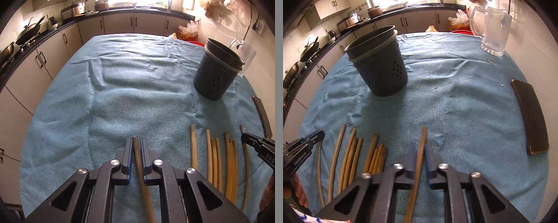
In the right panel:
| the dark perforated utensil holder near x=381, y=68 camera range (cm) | 12.8 |
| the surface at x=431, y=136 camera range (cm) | 13.5 |
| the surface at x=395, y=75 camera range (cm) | 15.1 |
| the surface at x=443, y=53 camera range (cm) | 21.6 |
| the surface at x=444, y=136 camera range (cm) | 13.3 |
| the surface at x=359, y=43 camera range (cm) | 12.2 |
